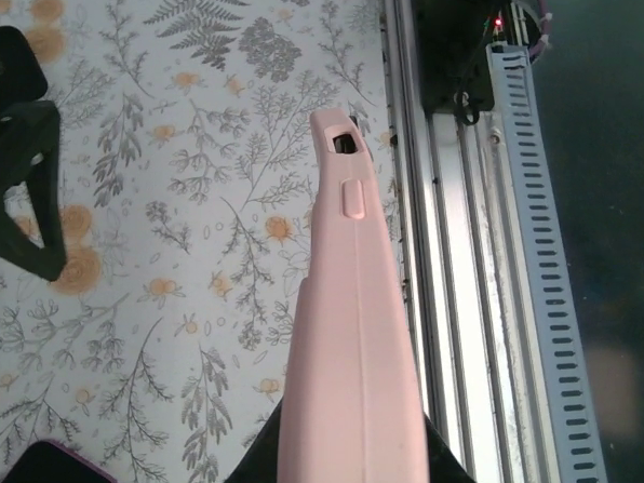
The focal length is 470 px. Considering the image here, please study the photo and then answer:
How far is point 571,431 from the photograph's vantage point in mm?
371

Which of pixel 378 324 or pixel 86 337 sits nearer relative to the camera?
pixel 378 324

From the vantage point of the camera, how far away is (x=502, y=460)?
0.362 meters

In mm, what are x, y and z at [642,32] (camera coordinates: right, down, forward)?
(358, -233, 503)

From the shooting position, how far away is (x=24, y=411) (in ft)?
1.114

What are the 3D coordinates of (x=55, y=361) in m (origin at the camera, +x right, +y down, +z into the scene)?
(-0.197, 0.089, 0.351)

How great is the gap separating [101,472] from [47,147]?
0.244m

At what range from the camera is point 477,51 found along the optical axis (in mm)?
453

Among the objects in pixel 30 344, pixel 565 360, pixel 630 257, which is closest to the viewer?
pixel 30 344

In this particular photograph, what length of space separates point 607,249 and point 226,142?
1.189 feet

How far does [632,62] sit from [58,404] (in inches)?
24.82

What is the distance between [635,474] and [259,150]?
0.412 m

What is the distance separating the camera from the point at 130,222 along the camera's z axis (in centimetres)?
38.7

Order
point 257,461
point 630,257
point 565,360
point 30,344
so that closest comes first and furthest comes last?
point 257,461
point 30,344
point 565,360
point 630,257

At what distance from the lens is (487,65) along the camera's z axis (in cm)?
46.0

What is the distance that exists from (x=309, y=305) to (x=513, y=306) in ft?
1.212

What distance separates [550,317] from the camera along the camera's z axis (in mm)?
398

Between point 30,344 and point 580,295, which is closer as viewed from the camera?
point 30,344

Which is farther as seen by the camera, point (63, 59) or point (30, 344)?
point (63, 59)

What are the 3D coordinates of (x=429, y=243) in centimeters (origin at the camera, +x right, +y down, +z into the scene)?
(9.5, 0.2, 40.9)

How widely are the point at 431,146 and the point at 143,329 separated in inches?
11.75

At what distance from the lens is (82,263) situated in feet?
1.226

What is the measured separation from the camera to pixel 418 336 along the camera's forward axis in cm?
38.6
